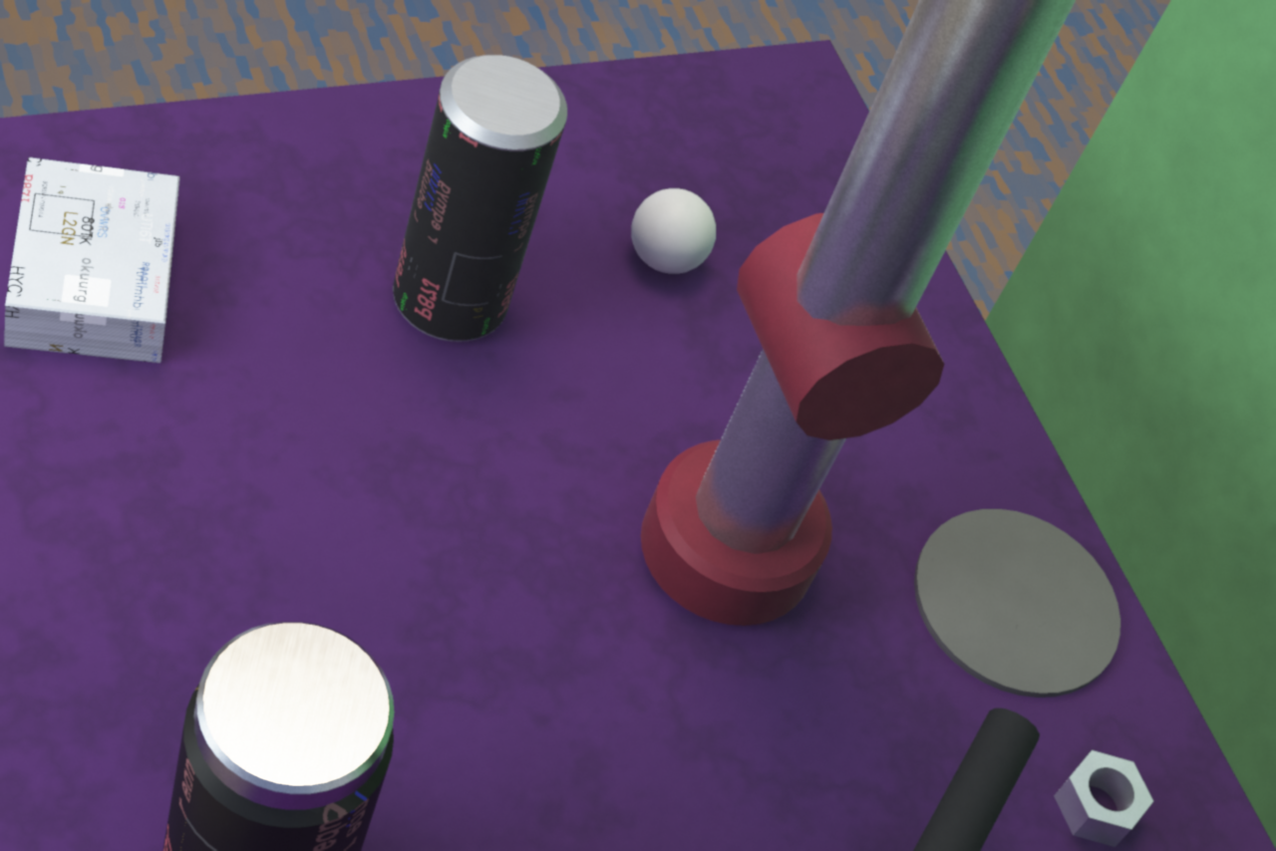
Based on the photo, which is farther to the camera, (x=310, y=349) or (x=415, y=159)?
(x=415, y=159)

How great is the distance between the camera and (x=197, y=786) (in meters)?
0.702

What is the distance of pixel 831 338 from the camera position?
2.617 ft

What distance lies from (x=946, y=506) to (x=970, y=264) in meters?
1.097

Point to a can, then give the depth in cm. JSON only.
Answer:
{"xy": [478, 195], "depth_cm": 90.8}

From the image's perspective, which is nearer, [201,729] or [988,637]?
[201,729]

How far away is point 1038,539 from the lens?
99.8cm

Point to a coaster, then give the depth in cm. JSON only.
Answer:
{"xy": [1017, 603], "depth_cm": 97.3}

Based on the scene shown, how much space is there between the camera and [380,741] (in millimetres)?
700

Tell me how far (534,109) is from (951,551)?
0.273m

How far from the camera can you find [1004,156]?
2169 millimetres

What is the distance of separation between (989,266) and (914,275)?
1319 millimetres

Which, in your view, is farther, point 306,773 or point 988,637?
point 988,637

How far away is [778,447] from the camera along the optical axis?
0.859 metres

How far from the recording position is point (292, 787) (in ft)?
2.242

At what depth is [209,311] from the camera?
3.169ft

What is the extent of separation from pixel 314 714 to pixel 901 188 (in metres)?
0.261

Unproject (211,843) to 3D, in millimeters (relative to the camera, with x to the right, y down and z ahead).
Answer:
(-139, 136, 718)

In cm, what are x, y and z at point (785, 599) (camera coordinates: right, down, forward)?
(6.2, 7.3, 92.3)
